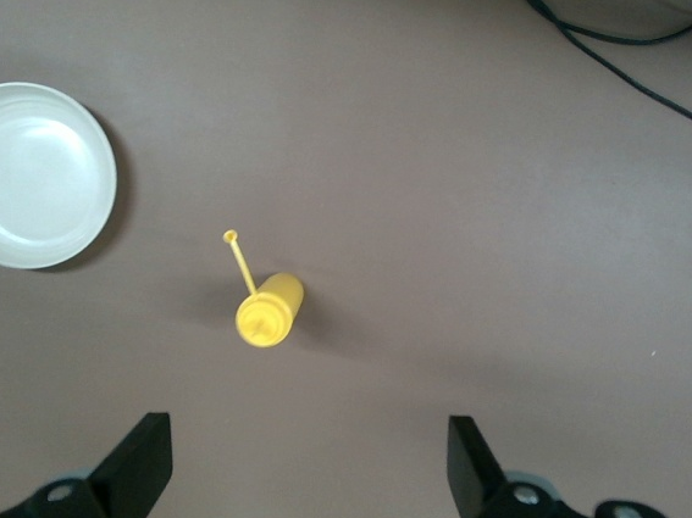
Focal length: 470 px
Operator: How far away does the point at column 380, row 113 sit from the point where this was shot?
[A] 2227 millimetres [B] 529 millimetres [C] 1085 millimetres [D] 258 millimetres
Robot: [B] 529 millimetres
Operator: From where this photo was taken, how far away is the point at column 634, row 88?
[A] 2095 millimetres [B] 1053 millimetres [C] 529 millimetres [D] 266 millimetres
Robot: [C] 529 millimetres
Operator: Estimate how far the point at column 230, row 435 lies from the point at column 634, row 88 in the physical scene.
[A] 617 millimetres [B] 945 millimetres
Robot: [A] 617 millimetres
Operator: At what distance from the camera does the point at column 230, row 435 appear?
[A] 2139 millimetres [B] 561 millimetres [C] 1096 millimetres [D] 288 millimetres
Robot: [B] 561 millimetres
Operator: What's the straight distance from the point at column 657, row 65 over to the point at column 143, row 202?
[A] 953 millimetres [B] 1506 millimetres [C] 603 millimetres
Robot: [C] 603 millimetres
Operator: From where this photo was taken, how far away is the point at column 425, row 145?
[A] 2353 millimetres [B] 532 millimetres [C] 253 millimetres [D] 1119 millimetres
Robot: [B] 532 millimetres
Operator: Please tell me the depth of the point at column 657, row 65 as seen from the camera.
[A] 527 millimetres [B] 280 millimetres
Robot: [A] 527 millimetres
